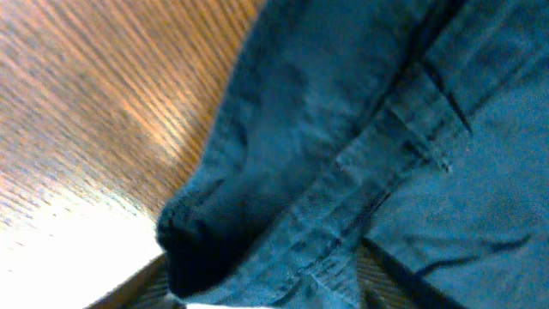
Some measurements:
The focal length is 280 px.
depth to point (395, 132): 3.6 inches
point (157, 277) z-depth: 2.7 inches
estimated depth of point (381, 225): 4.4 inches
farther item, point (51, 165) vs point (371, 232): point (371, 232)
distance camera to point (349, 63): 3.0 inches
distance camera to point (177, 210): 3.3 inches
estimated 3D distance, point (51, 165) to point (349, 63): 3.3 inches
